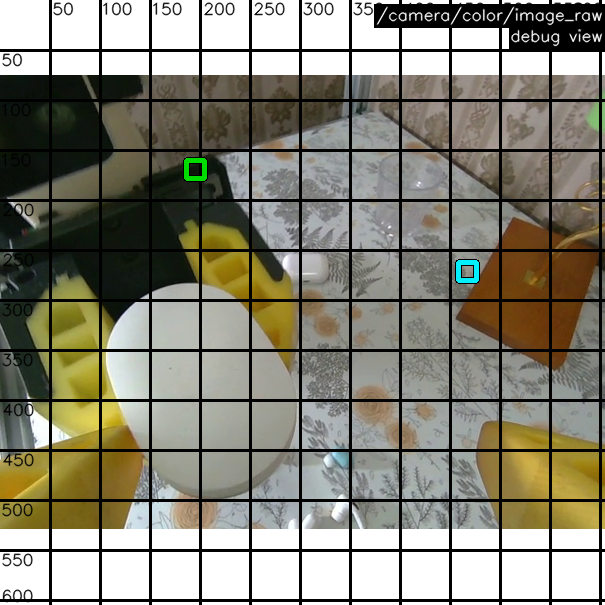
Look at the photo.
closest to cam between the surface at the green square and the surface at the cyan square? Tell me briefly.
Looks like the surface at the green square.
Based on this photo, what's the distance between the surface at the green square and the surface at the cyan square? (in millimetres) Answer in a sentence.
That's roughly 436 millimetres.
